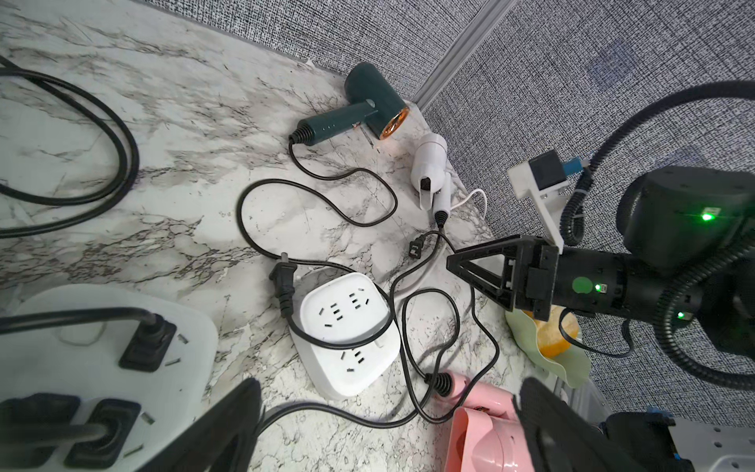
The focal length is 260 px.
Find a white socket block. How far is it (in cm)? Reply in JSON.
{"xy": [342, 313], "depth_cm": 25.1}
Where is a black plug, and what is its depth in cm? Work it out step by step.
Position in the image: (281, 276)
Opposite edges: (280, 308), (284, 252)
Size in the image = √((284 − 280)² + (308 − 252)²) = 56 px
Physical size ≈ 4.9 cm
Distance from the camera = focal length × physical size / size in the image = 260 × 4.9 / 56 = 22.8 cm
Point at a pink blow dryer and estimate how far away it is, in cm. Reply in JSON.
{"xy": [486, 445], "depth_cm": 26.3}
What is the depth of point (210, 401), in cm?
18.6
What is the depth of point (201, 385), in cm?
16.5
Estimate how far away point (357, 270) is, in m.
0.325
